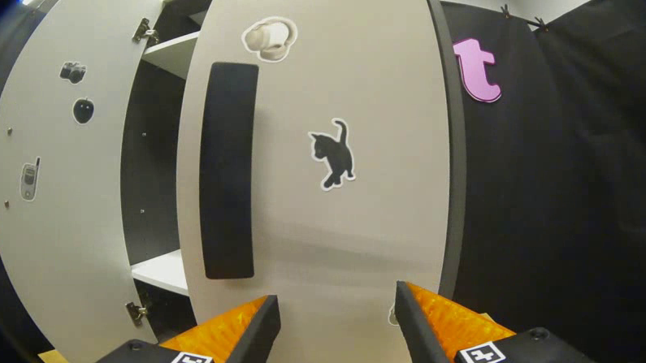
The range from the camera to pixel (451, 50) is 25.4 cm.
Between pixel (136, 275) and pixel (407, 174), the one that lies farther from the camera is pixel (136, 275).
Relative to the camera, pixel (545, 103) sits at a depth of 66.1 cm.
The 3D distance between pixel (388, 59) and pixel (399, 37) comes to 4.2 cm.
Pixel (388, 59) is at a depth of 24.8 cm.
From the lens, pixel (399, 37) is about 24.9 cm away.
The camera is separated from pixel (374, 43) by 24.6 cm.
